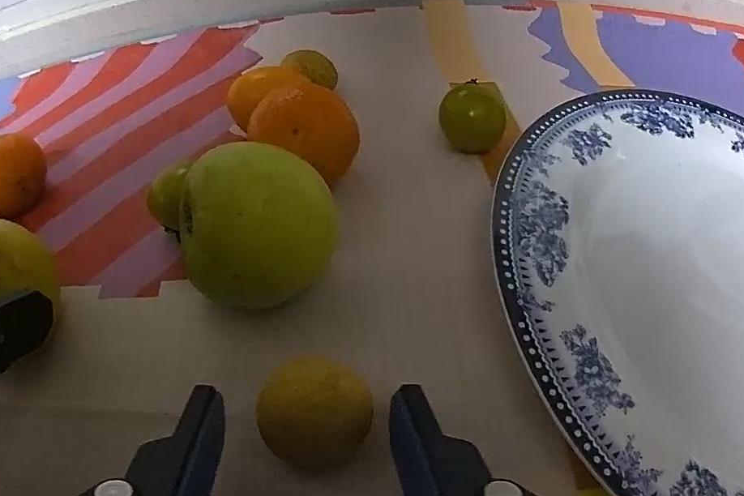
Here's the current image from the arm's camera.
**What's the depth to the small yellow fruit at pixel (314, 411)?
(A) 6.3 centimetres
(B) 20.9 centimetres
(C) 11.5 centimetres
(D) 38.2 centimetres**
(C)

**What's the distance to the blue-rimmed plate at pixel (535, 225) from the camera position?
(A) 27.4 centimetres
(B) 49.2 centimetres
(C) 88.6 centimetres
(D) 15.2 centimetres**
(D)

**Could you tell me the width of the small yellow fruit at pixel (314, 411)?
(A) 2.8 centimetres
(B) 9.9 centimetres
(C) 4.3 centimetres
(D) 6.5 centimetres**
(A)

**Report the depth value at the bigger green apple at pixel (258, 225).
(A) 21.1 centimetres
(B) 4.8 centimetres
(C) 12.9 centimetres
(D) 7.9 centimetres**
(C)

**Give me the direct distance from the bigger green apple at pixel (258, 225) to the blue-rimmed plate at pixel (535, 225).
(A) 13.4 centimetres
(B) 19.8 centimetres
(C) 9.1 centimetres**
(C)

